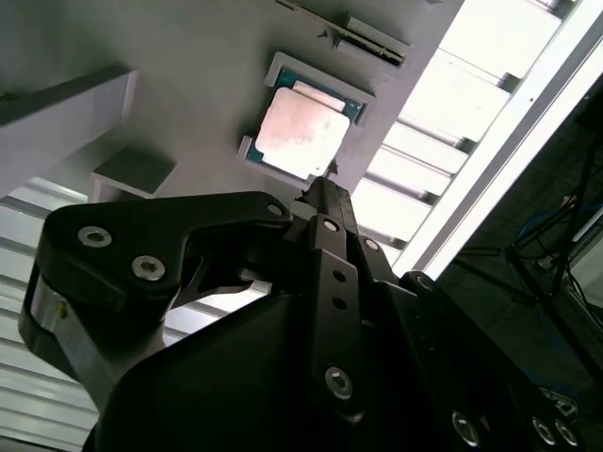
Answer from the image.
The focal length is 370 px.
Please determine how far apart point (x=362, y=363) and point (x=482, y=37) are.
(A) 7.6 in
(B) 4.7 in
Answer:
A
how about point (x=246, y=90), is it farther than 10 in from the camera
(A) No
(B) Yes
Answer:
A
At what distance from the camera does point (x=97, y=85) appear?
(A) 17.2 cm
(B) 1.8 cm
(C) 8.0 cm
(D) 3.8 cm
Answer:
A
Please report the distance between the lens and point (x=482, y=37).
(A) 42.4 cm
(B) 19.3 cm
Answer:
B
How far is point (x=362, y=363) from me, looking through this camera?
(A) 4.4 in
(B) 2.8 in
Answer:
B
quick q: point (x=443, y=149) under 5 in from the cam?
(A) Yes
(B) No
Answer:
B
